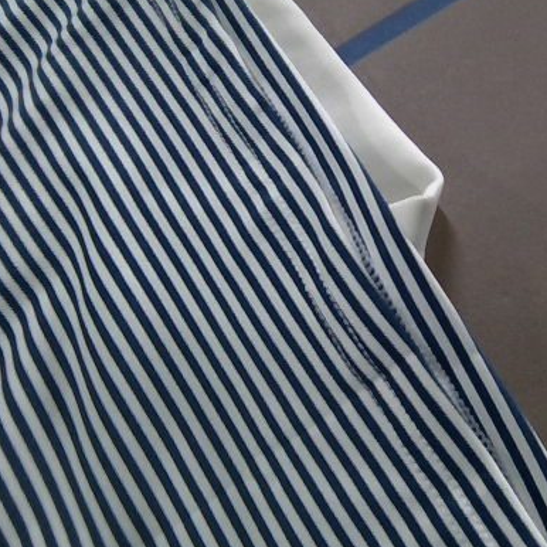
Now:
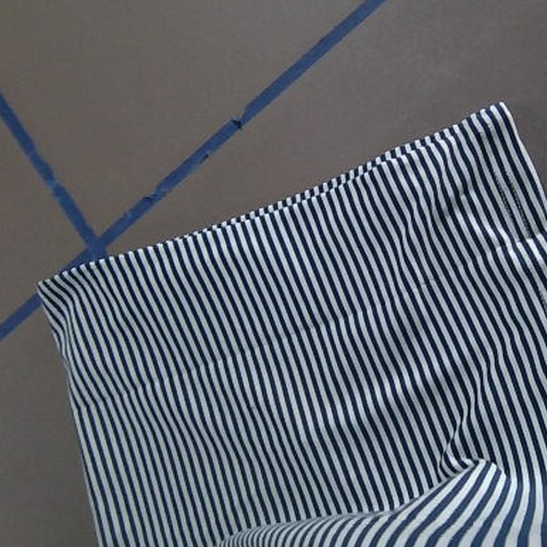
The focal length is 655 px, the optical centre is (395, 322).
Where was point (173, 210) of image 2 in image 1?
out of view
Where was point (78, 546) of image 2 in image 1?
out of view
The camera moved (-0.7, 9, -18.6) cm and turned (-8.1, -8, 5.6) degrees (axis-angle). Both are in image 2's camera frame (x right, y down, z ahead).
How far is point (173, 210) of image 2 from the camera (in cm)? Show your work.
In image 1: out of view, so can't triangulate
Estimated depth ≈ 42.9 cm
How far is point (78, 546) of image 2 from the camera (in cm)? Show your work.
In image 1: out of view, so can't triangulate
Estimated depth ≈ 40.9 cm
